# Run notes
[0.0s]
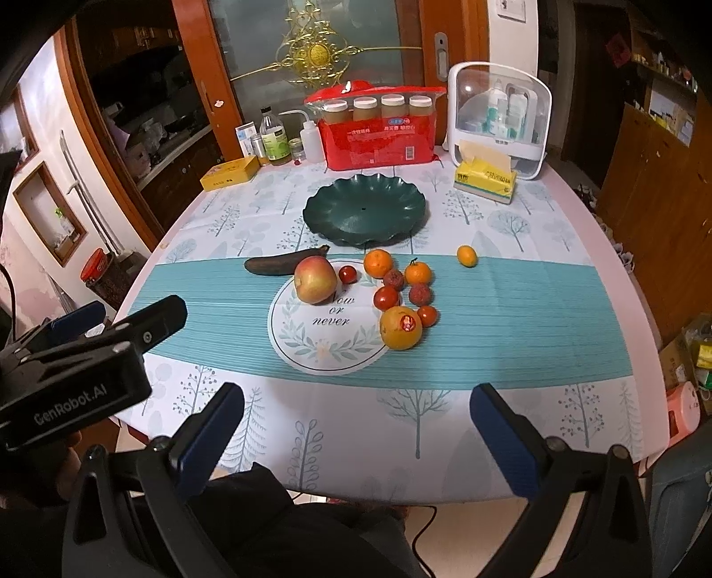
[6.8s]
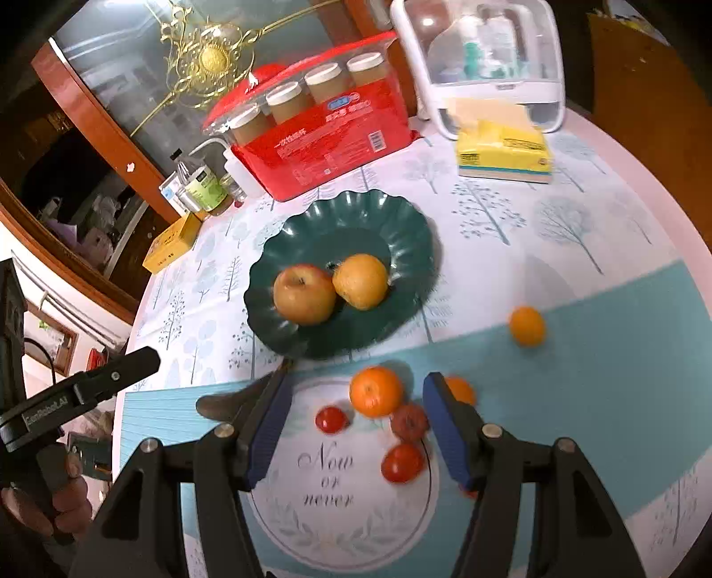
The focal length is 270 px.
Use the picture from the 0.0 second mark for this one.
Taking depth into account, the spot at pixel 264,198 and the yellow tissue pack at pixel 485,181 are 52.6cm apart.
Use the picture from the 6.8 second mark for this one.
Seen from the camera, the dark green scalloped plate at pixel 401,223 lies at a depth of 31.5cm.
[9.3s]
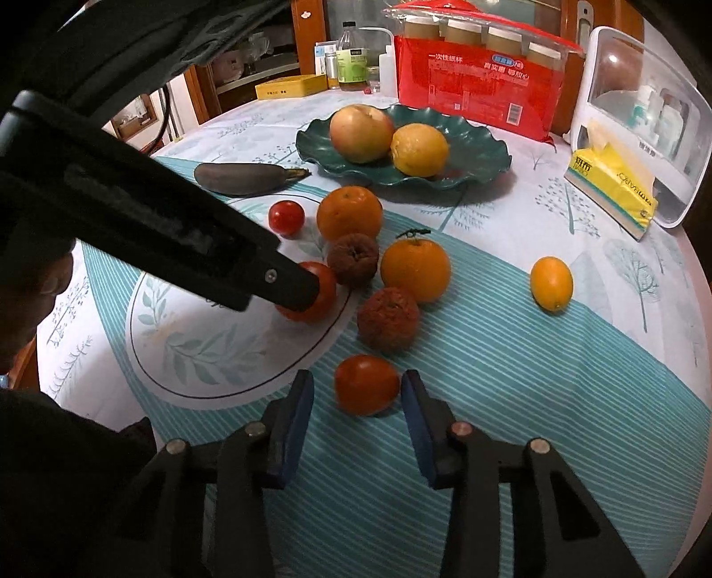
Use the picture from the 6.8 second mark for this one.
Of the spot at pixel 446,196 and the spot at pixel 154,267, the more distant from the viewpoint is the spot at pixel 154,267.
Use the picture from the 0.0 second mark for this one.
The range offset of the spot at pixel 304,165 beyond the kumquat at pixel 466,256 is 31.4cm.
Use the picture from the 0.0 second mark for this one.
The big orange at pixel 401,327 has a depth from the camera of 31.0cm.
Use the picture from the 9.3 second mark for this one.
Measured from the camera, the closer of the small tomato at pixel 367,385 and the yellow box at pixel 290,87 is the small tomato.
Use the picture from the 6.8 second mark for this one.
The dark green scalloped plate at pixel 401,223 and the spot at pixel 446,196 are 8.0cm apart.
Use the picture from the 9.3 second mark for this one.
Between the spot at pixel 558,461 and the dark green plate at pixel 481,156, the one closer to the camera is the spot at pixel 558,461.
